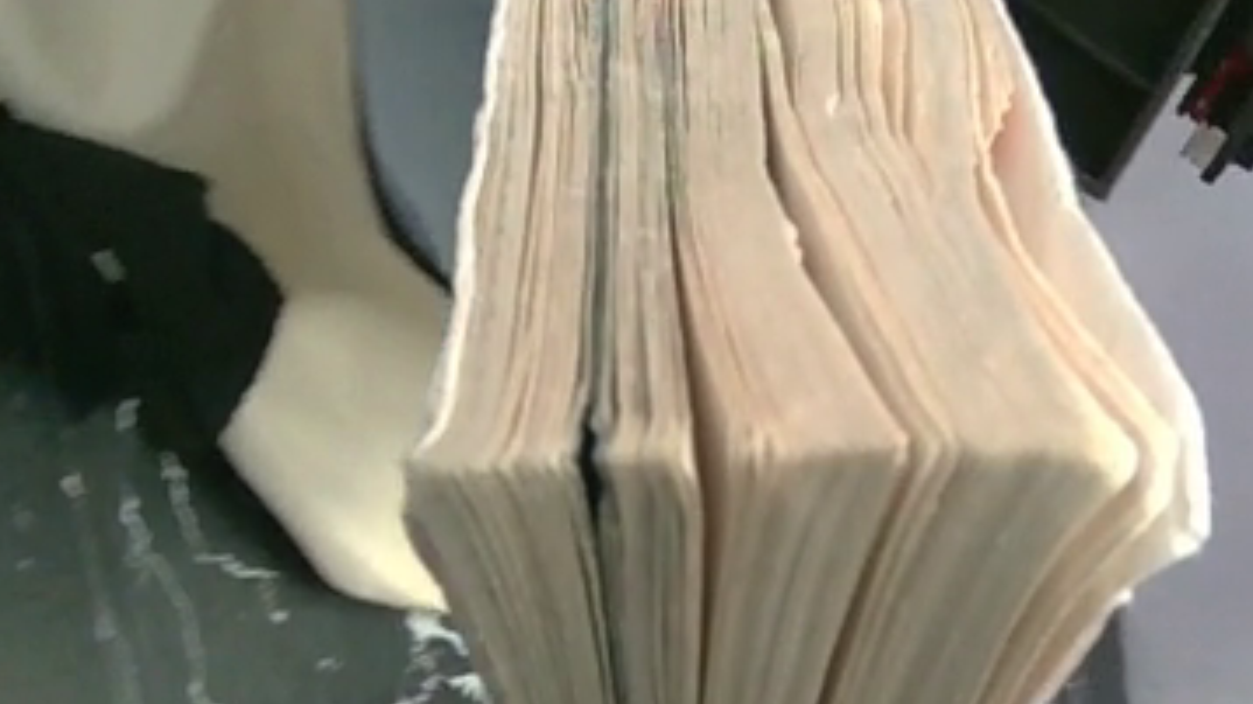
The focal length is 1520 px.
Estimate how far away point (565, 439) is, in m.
0.067
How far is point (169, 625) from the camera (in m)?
0.319
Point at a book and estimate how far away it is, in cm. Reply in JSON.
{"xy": [803, 471], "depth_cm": 6.6}
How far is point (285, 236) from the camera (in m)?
0.279
